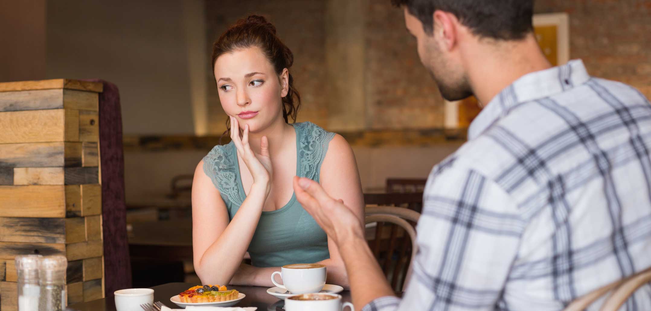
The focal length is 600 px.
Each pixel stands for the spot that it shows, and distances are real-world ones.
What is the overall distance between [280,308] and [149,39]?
5438mm

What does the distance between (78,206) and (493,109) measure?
1601 mm

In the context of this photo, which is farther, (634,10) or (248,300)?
(634,10)

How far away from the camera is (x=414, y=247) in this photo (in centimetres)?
153

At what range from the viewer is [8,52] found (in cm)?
279

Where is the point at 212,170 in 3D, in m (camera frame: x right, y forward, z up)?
(-0.31, 1.63, -0.04)

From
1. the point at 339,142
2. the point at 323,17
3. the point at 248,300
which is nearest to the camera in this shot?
the point at 248,300

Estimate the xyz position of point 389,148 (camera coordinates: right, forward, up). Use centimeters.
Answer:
(61, 570, 6)

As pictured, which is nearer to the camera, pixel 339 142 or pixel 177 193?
pixel 339 142

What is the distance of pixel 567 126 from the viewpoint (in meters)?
0.79

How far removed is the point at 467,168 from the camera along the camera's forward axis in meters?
0.75

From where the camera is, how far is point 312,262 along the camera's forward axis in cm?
169

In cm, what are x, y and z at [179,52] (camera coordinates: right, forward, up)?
(-158, 647, 112)

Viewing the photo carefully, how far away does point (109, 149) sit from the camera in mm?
2178

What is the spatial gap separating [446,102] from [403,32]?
828mm

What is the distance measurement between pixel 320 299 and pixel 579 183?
444 mm

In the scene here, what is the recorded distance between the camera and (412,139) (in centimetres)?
593

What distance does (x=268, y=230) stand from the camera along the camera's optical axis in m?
1.63

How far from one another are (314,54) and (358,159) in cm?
162

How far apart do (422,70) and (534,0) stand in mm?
5135

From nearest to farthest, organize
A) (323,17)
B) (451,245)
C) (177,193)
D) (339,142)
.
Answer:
(451,245) < (339,142) < (177,193) < (323,17)

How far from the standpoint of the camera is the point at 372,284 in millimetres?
923

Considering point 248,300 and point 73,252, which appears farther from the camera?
point 73,252
